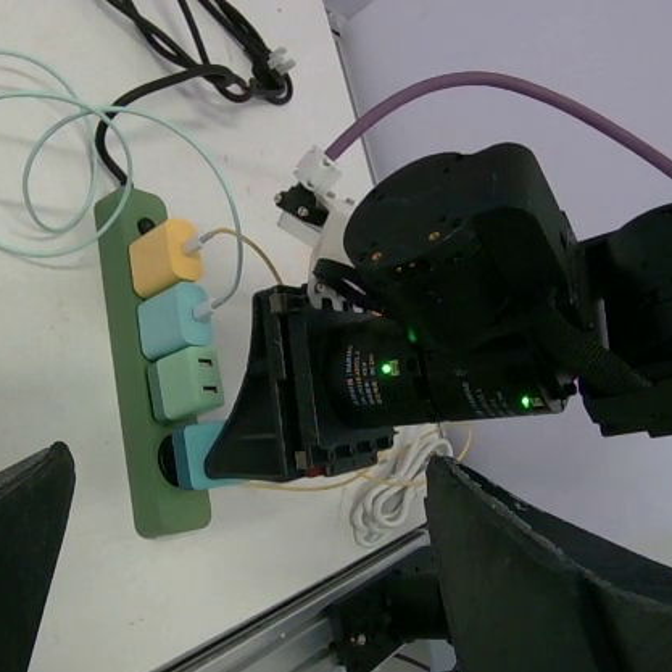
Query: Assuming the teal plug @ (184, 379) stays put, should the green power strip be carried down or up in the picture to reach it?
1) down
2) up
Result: 2) up
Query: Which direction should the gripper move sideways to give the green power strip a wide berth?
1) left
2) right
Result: 2) right
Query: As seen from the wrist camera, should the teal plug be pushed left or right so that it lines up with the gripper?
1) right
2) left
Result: 1) right
